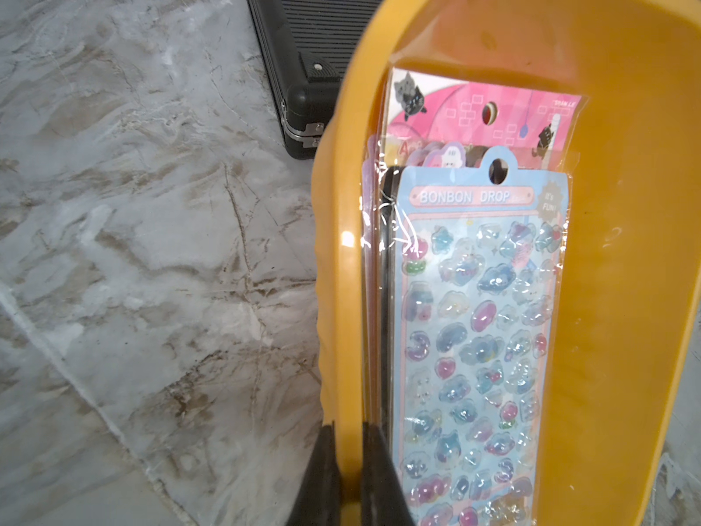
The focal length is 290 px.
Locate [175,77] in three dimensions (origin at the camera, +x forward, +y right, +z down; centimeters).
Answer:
(26.3, -15.1, -15.0)

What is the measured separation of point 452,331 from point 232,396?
0.445ft

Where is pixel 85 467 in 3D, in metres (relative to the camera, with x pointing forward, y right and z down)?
(0.151, -0.138, 0.100)

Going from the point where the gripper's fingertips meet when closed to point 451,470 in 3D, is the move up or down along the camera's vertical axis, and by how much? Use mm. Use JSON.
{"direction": "down", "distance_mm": 38}

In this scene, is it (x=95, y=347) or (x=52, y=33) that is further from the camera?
(x=52, y=33)

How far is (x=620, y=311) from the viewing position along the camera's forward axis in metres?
0.138

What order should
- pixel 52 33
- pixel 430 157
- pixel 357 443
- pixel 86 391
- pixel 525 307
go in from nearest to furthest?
1. pixel 357 443
2. pixel 430 157
3. pixel 525 307
4. pixel 86 391
5. pixel 52 33

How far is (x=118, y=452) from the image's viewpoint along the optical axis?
0.156 meters

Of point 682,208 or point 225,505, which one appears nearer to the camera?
point 682,208

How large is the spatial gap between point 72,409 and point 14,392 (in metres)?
0.030

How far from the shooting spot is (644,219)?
128 millimetres

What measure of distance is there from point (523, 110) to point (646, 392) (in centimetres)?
13.1

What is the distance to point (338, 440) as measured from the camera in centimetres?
7.5

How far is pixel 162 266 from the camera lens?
0.651ft

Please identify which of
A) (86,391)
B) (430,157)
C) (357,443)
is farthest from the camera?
(86,391)

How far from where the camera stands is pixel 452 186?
113 millimetres

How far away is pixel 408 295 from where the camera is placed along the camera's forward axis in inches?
4.49

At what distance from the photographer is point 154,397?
0.555ft

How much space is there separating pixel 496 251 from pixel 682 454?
27.1 centimetres

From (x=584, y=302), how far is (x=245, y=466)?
201 mm

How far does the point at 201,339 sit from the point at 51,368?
7.7cm

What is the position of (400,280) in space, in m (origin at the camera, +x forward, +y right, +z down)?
(0.111, 0.019, 0.007)

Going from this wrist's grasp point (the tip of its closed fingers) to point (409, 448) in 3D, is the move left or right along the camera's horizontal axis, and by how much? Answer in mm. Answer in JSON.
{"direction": "right", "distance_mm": 25}

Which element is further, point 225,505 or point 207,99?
point 207,99

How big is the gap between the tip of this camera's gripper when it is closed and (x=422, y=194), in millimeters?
83

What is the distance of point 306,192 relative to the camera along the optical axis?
0.245 m

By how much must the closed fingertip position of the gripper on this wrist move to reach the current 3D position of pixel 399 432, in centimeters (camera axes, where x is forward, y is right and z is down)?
(3.0, 2.0, 1.4)
